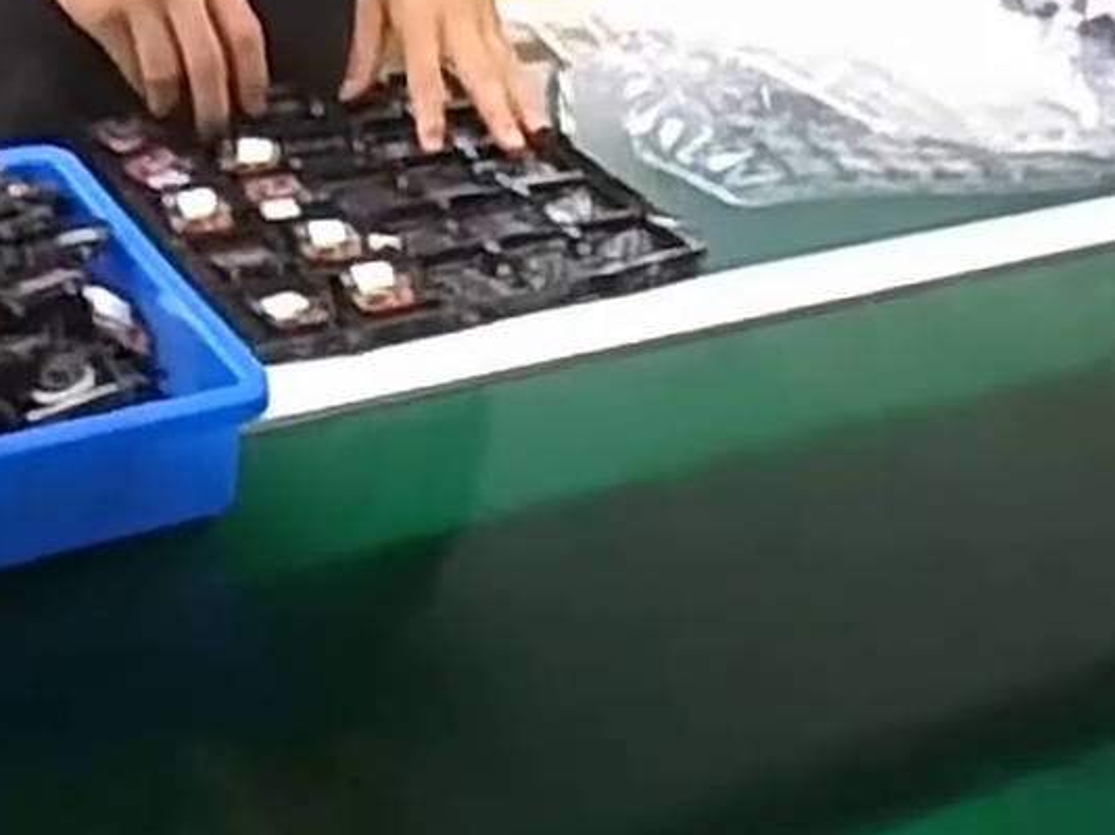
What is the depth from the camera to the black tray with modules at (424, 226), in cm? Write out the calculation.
Edges: (80, 141), (698, 269)
Physical size across the line of sight ≈ 34.4 cm
Size in the image = √((698 − 80)² + (269 − 141)²) = 631 px
Focal length ≈ 1620 px
Depth = focal length × physical size / size in the image = 1620 × 34.4 / 631 = 88.3 cm
